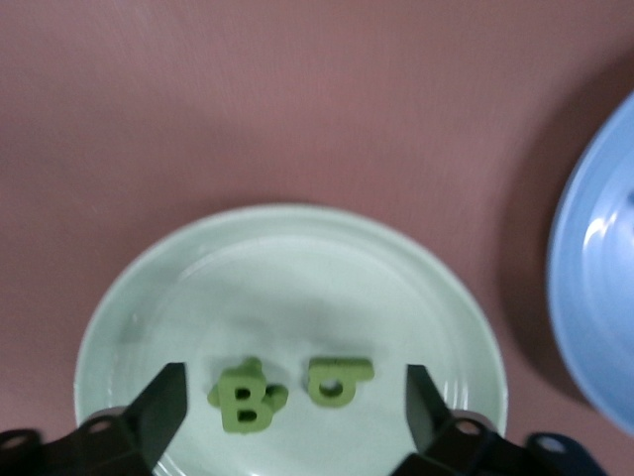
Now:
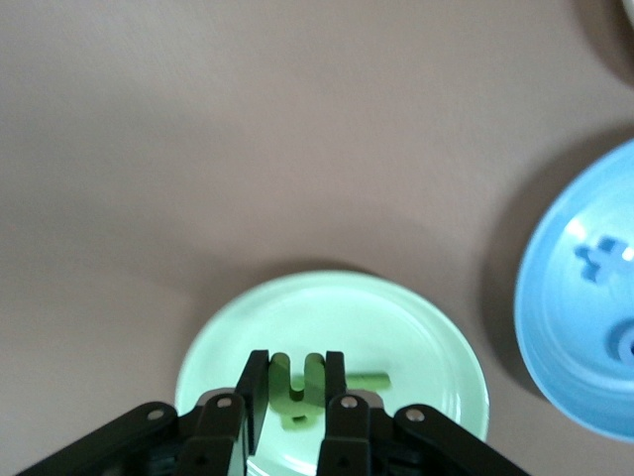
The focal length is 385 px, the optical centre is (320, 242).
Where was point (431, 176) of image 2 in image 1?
[437, 80]
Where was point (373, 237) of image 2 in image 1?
[355, 166]
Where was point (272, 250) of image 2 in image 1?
[215, 179]
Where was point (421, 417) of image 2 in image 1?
on the gripper
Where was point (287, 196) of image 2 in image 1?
[237, 102]
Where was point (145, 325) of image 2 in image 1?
[35, 282]
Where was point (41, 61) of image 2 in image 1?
out of view
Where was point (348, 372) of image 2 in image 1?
[318, 355]
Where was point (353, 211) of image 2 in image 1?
[327, 127]
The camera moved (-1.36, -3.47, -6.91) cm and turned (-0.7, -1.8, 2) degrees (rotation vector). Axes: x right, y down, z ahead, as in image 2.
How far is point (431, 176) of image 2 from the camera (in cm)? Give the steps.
Same point in image 1: (437, 80)
Lens distortion: small
Corrected for the turn = (437, 80) rotated by (0.7, 1.8, -2) degrees = (445, 69)
Disparity in y = 69 - 176 = -107 px
Pixels from centre = 69 - 242 = -173 px
Depth = (focal length · move down - pixels from centre · move ahead) / disparity = (385 · (-3.47) - (-173) · (-6.91)) / (-107) = (-1335.95 - 1195.43) / (-107) = -2531.38 / (-107) = 23.7 cm
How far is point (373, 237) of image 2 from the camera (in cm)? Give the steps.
Same point in image 1: (355, 166)
Lens distortion: small
Corrected for the turn = (355, 166) rotated by (0.7, 1.8, -2) degrees = (365, 159)
Disparity in y = 159 - 237 = -78 px
Pixels from centre = 159 - 242 = -83 px
Depth = (focal length · move down - pixels from centre · move ahead) / disparity = (385 · (-3.47) - (-83) · (-6.91)) / (-78) = (-1335.95 - 573.53) / (-78) = -1909.48 / (-78) = 24.5 cm
